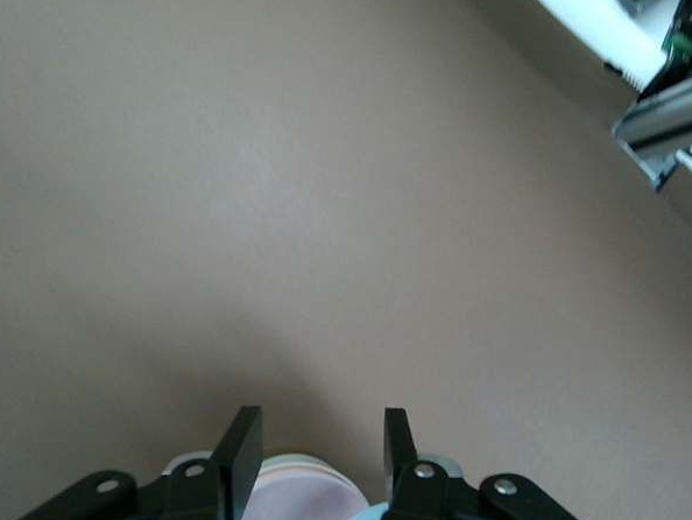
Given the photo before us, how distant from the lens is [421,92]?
0.369m

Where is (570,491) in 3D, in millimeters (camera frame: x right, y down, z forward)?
(193, 199, 383)

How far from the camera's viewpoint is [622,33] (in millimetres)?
413

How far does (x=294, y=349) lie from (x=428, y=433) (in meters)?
0.129

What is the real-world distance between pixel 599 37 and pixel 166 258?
425 mm

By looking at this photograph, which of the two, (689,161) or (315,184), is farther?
(689,161)

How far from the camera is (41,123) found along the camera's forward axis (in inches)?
12.69

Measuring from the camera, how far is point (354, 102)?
1.180 feet

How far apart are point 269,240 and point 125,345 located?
0.129 m

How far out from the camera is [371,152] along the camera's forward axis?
36.1 cm

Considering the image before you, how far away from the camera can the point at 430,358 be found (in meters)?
0.365

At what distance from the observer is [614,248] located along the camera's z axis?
395 mm

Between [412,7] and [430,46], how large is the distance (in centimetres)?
3.4

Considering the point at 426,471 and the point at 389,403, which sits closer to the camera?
the point at 426,471

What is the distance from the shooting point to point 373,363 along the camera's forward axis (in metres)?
0.357

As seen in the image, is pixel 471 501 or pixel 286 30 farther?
pixel 286 30

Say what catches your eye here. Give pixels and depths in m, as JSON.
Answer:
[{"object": "pink bowl", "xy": [301, 494], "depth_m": 0.307}]

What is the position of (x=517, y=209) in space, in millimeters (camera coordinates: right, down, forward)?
(146, -43, 380)
